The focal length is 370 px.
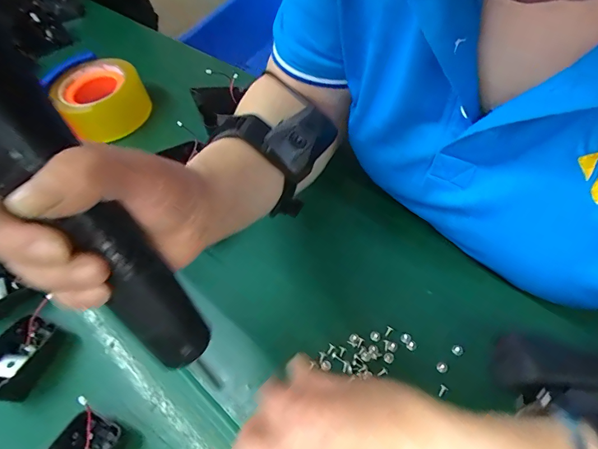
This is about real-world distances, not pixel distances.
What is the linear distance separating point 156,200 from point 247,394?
0.193 m

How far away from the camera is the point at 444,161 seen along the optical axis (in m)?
0.247

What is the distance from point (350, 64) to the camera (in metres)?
0.264

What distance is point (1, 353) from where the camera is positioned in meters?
0.311

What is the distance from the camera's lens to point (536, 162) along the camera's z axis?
0.683 ft

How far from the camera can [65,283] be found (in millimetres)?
153

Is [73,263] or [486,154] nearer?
[73,263]

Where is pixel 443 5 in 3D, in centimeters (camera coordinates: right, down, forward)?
(6.8, -10.3, 17.7)

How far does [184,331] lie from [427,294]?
20.0cm

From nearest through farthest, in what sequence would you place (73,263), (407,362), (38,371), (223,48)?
(73,263) < (407,362) < (38,371) < (223,48)

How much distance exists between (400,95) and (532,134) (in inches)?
3.04

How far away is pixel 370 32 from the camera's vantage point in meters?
0.230

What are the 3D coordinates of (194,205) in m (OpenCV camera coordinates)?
(-0.052, -0.010, 0.187)

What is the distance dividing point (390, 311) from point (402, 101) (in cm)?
16.1

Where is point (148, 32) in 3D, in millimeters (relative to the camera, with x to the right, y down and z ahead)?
(-394, -502, 981)

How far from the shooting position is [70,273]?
15.1 centimetres

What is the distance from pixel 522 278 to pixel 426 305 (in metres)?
0.072

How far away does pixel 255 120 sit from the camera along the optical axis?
0.881 ft

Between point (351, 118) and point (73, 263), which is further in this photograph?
point (351, 118)

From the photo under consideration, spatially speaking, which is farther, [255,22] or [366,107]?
[255,22]

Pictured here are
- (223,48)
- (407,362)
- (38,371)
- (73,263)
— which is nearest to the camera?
(73,263)

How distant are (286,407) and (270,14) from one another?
1121mm

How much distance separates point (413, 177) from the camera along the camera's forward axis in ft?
0.903
